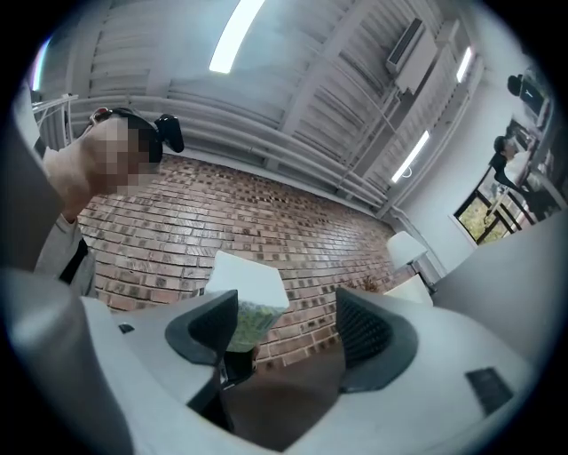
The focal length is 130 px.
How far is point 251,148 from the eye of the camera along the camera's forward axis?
51.14 inches

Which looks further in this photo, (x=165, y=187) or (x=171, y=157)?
(x=171, y=157)

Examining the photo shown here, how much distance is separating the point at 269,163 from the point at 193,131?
3.062 ft

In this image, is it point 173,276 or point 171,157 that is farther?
point 171,157

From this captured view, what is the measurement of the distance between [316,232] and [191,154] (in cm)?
155.2

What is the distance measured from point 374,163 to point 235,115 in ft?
7.035

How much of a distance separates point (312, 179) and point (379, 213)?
1928 millimetres

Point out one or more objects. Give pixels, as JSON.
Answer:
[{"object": "pack", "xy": [248, 289]}]

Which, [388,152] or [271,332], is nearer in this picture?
[271,332]

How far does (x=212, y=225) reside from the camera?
764 mm

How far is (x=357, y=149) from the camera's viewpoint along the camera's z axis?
5.912ft

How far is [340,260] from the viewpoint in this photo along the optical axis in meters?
1.065

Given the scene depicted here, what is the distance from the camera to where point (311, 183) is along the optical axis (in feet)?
6.750

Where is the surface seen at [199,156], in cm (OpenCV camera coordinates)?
(-92.2, -74.2, 120.4)

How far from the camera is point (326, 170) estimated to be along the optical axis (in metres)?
1.677

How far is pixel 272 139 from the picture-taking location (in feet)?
4.598

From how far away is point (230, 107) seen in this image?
3.731 feet

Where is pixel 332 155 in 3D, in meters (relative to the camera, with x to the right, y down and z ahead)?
(0.746, -1.103, 1.912)
